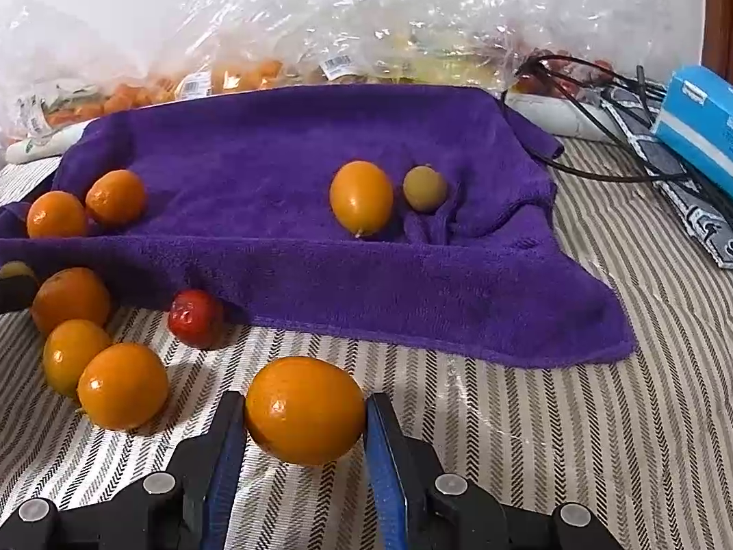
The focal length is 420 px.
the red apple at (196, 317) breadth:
2.3 centimeters
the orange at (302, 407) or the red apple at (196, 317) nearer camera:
The orange
